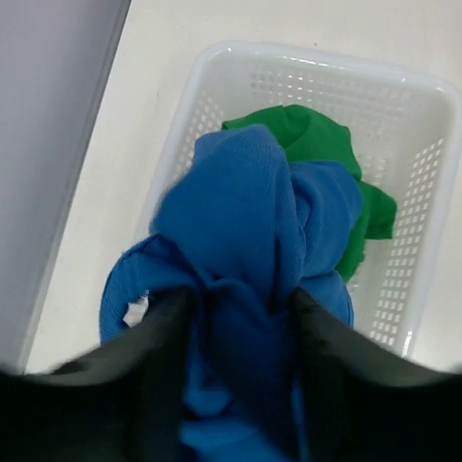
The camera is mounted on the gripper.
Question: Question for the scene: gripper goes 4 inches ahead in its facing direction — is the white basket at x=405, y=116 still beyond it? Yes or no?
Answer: yes

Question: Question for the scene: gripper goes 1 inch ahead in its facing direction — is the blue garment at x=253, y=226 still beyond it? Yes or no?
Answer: no

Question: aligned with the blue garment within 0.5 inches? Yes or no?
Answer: no

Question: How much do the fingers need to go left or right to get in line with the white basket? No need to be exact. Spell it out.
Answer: right: six inches

